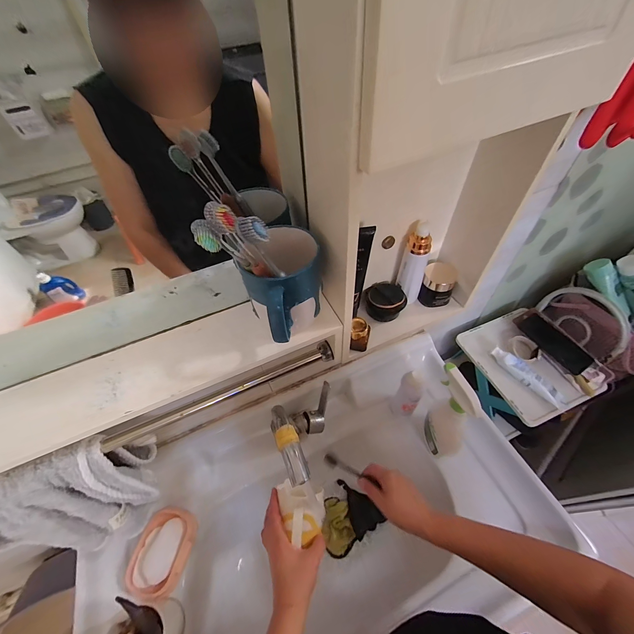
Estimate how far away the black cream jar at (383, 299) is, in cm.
46.0
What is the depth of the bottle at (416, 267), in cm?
44.1
